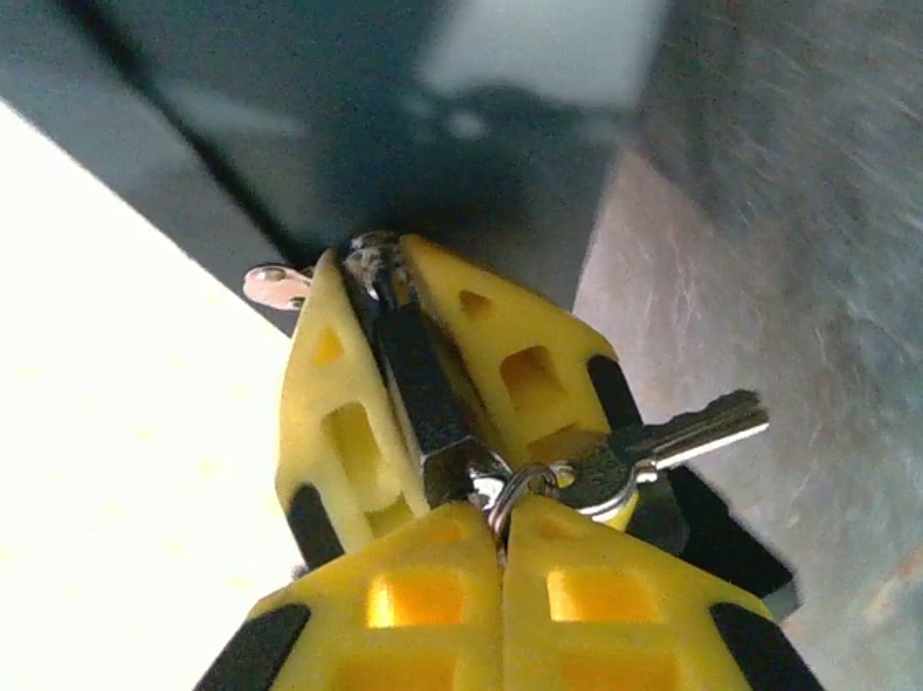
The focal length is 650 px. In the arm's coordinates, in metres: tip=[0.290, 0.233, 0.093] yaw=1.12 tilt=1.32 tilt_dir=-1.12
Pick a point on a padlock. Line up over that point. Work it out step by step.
Padlock: pixel (414, 377)
Where the gripper would land: (721, 439)
Offset right in the picture ≈ -0.025 m
Offset up in the picture ≈ 0.007 m
Picture right, in the arm's axes = (cos(yaw), sin(yaw)) = (cos(1.12), sin(1.12)) = (0.436, 0.900)
Picture up, in the arm's axes = (-sin(yaw), cos(yaw)) = (-0.900, 0.436)
Move = offset right · picture right + offset up · picture up = -0.025 · (0.436, 0.900) + 0.007 · (-0.900, 0.436) = (-0.017, -0.019) m
Target = tip + move = (0.290, 0.233) + (-0.017, -0.019) = (0.273, 0.214) m
Length of the move = √((-0.017)² + (-0.019)²) = 0.025 m
Lined up before moving (within 0.02 m)? 0.025 ≥ 0.02, so no
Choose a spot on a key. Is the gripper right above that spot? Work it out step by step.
Key: pixel (685, 433)
Where the gripper would land: (721, 439)
Offset right in the picture ≈ -0.002 m
Offset up in the picture ≈ -0.004 m
Picture right, in the arm's axes = (cos(yaw), sin(yaw)) = (cos(1.12), sin(1.12)) = (0.436, 0.900)
Picture up, in the arm's axes = (-sin(yaw), cos(yaw)) = (-0.900, 0.436)
Move = offset right · picture right + offset up · picture up = -0.002 · (0.436, 0.900) + (-0.004) · (-0.900, 0.436) = (0.003, -0.004) m
Target = tip + move = (0.290, 0.233) + (0.003, -0.004) = (0.293, 0.229) m
Length of the move = √(0.003² + (-0.004)²) = 0.005 m
Lined up (within 0.02 m)? 0.005 < 0.02, so yes
